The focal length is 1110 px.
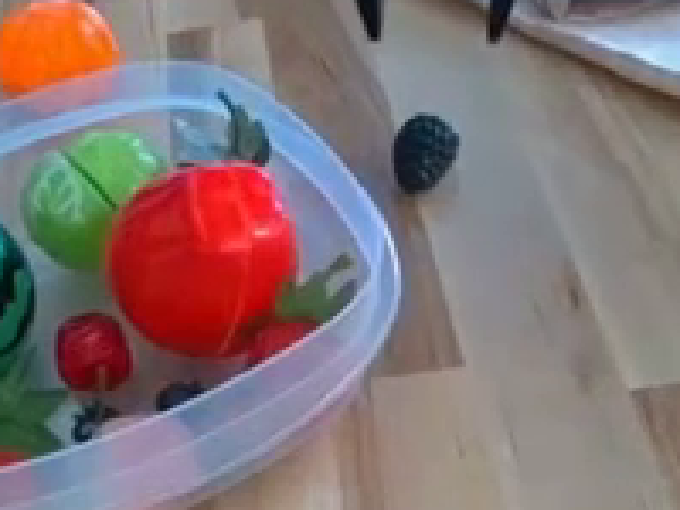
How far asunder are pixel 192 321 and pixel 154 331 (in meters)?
0.01

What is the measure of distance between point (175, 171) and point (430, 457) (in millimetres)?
109

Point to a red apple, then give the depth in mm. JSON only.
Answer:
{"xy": [202, 253], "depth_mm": 304}

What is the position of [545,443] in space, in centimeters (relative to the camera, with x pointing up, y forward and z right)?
(-5.3, 31.2, 5.7)

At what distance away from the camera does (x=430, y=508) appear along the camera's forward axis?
297 millimetres

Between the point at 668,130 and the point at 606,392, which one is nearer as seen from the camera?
the point at 606,392

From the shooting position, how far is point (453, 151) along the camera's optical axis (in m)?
0.41

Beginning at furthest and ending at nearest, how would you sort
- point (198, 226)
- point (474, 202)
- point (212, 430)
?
point (474, 202)
point (198, 226)
point (212, 430)

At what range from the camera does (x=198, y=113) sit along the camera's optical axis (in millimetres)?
374

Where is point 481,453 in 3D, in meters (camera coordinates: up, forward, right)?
(-0.056, 0.310, 0.039)

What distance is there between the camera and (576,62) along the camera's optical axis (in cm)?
45.8

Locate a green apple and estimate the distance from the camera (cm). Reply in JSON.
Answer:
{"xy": [100, 188], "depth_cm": 33.5}

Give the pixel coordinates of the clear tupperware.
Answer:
[93,484]

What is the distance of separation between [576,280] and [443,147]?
71 mm

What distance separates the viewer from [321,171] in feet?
1.13

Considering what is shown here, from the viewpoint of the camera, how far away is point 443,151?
0.40 m

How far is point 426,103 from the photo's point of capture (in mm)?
446

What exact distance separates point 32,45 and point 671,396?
0.28m

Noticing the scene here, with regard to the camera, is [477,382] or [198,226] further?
[477,382]

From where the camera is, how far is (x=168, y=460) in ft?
0.85
